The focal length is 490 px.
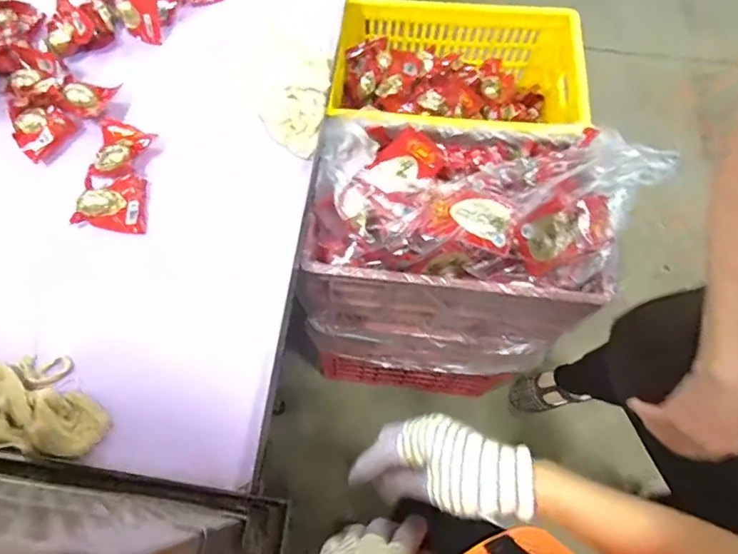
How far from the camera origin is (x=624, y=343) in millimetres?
841

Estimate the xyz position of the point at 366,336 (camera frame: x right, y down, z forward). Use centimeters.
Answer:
(-0.8, 11.9, 97.2)

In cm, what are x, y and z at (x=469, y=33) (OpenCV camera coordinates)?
(20.9, -51.1, 104.9)

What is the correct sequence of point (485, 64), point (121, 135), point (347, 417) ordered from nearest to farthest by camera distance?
1. point (121, 135)
2. point (485, 64)
3. point (347, 417)

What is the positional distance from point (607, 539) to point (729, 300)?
282 mm

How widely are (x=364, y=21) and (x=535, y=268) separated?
2.113 ft

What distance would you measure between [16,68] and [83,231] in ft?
1.227

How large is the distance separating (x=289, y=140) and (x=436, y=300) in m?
0.361

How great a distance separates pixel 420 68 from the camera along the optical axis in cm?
97.9

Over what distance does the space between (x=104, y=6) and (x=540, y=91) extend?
2.978 feet

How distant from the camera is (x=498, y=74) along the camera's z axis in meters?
1.090

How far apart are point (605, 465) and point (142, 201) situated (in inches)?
50.92

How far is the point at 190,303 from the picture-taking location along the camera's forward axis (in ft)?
2.432

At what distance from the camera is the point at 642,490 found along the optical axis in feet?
4.227

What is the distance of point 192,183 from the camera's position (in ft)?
2.529

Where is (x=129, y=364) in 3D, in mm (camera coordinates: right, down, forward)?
(-358, 131, 694)

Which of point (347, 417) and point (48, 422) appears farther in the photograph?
point (347, 417)

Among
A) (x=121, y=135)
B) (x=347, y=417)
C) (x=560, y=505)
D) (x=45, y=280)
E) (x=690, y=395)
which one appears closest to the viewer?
(x=560, y=505)

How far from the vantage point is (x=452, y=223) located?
29.46 inches

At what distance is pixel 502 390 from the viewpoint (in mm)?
1414

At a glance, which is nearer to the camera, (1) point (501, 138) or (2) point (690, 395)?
(2) point (690, 395)

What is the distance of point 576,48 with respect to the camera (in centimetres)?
96.9
